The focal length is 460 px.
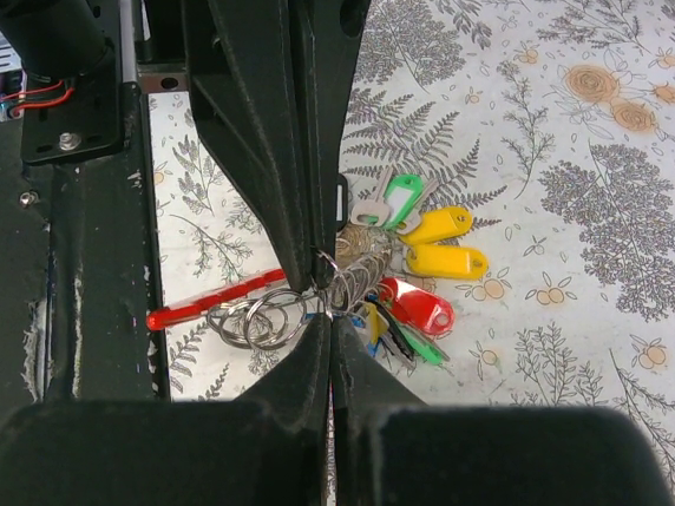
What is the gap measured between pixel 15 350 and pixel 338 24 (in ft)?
0.843

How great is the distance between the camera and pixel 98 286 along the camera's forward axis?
28.1 centimetres

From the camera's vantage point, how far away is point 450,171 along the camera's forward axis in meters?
0.318

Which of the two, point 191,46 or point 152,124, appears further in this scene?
point 152,124

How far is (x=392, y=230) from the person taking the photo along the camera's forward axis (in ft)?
0.962

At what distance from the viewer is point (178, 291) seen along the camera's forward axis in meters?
0.279

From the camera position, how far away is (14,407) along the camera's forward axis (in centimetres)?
24.5

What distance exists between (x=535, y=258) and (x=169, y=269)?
22.7cm

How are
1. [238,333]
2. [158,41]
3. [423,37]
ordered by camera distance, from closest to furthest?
[158,41], [238,333], [423,37]

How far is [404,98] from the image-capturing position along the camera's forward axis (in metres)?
0.351

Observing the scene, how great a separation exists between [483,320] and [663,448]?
0.357 ft

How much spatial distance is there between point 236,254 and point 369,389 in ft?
0.717

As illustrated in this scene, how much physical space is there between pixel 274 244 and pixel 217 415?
0.406ft

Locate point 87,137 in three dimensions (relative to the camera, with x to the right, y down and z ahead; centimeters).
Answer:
(-17.7, -8.2, 32.7)

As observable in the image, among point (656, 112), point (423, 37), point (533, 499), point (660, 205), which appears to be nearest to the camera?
point (533, 499)

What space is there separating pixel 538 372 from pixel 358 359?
0.614ft

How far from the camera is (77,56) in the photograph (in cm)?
34.1

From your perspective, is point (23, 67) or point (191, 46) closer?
point (191, 46)

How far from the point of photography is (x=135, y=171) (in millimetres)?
323

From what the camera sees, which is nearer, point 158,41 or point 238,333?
point 158,41

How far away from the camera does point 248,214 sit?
0.305m

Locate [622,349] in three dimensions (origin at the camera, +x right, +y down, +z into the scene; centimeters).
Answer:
(16.0, 5.4, 25.7)

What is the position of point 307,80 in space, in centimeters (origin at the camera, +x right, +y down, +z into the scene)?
(-0.8, -4.7, 12.8)
